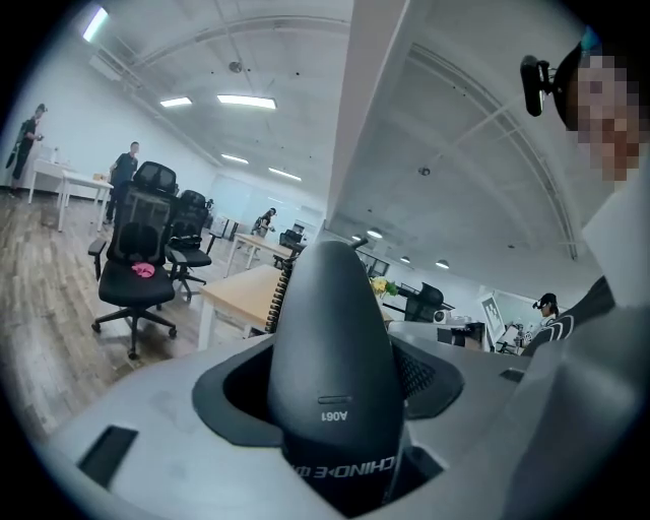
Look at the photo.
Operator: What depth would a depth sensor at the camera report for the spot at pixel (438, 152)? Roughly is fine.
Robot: Approximately 2.1 meters
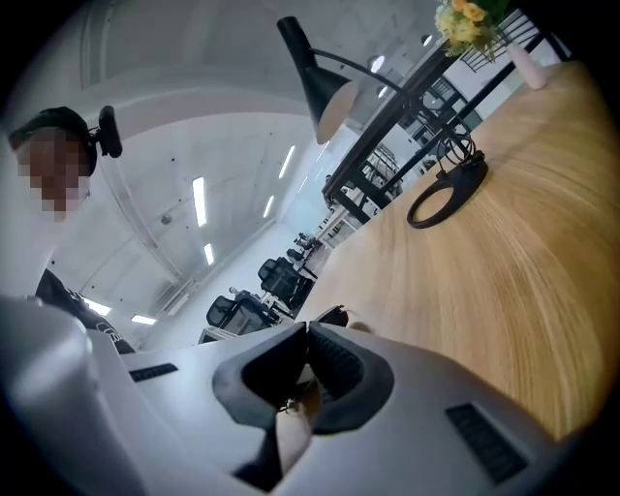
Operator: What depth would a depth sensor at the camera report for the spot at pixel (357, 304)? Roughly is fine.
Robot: Approximately 0.3 meters
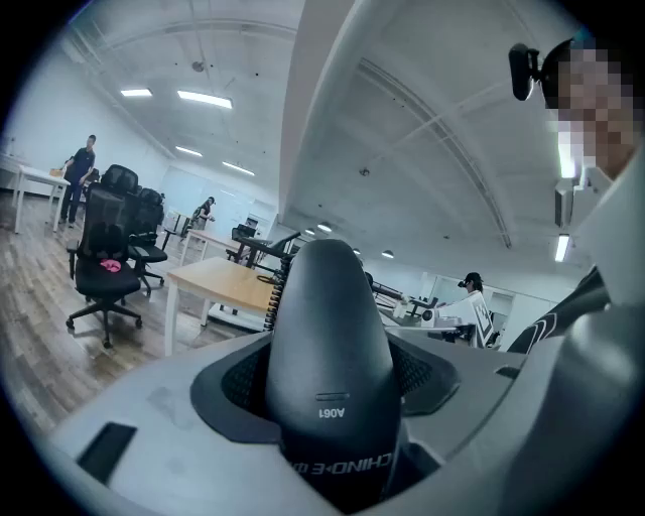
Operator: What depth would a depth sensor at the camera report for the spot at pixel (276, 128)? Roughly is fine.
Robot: Approximately 3.1 meters
